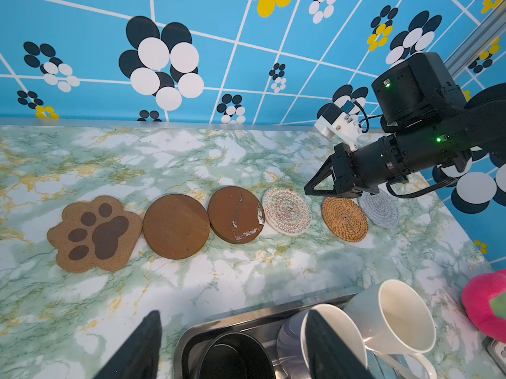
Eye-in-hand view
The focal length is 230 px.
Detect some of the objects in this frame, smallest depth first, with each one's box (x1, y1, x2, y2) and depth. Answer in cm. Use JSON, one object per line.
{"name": "paw-shaped cork coaster", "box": [47, 196, 143, 272], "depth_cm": 35.2}
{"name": "round brown coaster", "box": [143, 194, 210, 259], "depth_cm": 38.4}
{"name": "round brown coaster", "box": [208, 186, 265, 244], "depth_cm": 42.3}
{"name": "gray woven coaster", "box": [262, 187, 312, 236], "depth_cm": 46.3}
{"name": "round brown coaster", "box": [322, 198, 368, 242], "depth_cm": 49.3}
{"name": "gray woven coaster", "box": [357, 191, 400, 229], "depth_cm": 53.8}

